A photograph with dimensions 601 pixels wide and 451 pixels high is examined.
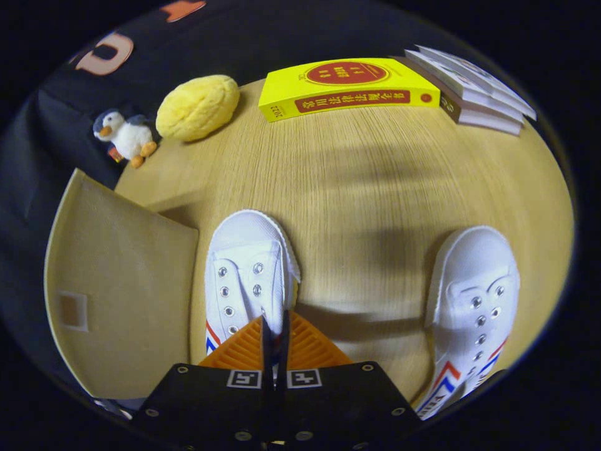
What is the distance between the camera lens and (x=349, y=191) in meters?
0.19

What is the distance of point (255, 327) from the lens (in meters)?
0.12

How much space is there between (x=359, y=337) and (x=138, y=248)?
21.8 centimetres

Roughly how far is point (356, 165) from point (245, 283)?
0.555ft

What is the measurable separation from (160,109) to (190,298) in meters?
0.36

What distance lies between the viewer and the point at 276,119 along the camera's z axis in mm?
276

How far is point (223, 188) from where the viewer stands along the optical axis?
257 millimetres

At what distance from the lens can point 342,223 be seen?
185 millimetres

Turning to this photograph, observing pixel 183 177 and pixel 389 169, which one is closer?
pixel 389 169

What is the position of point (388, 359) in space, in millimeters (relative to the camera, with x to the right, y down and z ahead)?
(76, 122, 121)

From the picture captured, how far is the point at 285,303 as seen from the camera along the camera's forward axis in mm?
137

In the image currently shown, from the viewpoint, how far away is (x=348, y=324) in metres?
0.15

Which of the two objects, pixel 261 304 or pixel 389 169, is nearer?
pixel 261 304

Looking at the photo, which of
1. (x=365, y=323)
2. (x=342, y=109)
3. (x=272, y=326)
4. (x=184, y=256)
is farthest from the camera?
(x=342, y=109)

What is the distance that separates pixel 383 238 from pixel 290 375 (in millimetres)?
139

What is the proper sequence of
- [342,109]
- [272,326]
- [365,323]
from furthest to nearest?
[342,109] > [365,323] > [272,326]

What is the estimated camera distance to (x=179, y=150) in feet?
1.15

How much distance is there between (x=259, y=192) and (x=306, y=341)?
0.19 metres

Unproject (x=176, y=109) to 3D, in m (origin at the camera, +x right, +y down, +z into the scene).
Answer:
(-0.196, -0.226, 0.240)

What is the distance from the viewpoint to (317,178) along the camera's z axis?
0.21 meters

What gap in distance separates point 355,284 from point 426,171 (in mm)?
143

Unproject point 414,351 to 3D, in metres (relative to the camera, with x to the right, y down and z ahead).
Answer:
(0.096, 0.112, 0.116)
